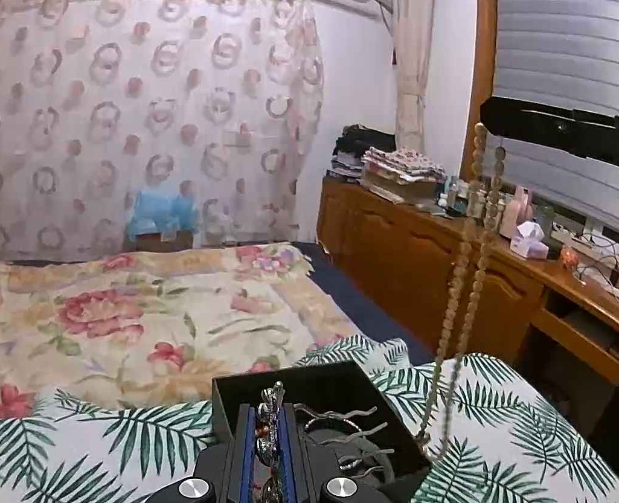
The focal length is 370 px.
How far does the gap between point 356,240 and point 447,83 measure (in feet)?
3.645

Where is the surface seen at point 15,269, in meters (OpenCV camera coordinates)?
(-1.036, 0.012, 1.023)

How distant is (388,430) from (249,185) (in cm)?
196.7

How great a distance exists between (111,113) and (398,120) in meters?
1.605

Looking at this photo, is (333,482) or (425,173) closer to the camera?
(333,482)

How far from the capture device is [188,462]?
244 mm

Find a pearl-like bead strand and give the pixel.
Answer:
(467, 273)

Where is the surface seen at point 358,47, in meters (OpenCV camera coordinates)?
(0.342, -1.333, 2.138)

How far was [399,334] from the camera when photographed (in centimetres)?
106.1

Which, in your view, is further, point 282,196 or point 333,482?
point 282,196

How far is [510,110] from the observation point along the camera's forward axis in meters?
0.145

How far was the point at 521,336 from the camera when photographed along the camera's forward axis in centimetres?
118.3

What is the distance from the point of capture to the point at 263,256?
146.3 cm

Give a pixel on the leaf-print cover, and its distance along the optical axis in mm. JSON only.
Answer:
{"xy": [538, 455], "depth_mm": 298}

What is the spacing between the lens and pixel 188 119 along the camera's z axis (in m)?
1.865

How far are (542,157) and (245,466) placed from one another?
192.6cm

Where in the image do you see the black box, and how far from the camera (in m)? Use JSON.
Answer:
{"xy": [328, 388], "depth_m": 0.311}

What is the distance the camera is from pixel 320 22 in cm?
198.3

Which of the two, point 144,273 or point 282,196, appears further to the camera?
point 282,196

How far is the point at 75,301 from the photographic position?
38.03 inches
